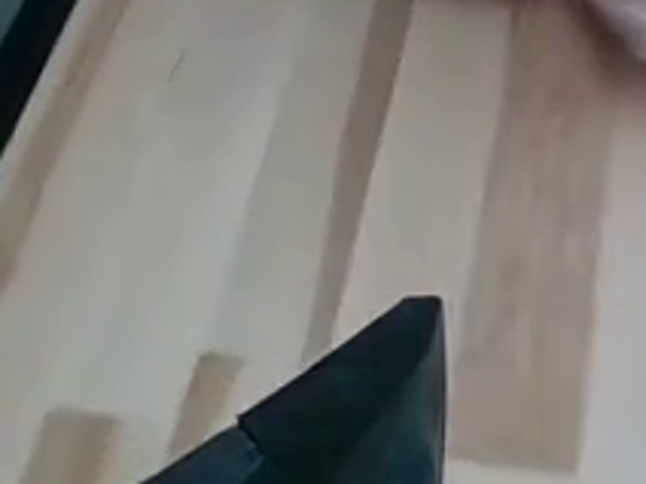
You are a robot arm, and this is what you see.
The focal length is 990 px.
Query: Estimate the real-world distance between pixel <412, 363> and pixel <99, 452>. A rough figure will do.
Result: 276 millimeters
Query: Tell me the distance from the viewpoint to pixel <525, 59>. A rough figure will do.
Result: 405 millimeters
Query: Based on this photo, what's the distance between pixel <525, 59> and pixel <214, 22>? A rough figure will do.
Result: 133 millimeters
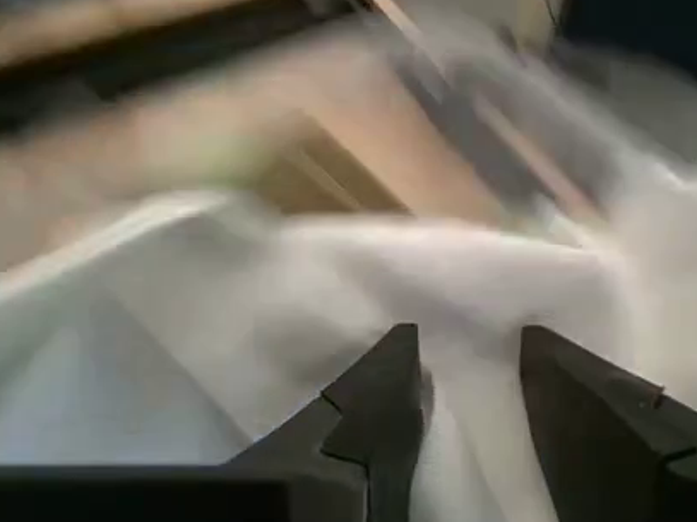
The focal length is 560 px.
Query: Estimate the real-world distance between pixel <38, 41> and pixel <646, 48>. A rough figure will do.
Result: 1746 millimeters
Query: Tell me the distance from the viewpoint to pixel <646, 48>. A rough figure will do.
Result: 1650 millimeters
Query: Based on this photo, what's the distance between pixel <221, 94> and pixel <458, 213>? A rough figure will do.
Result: 213 millimeters
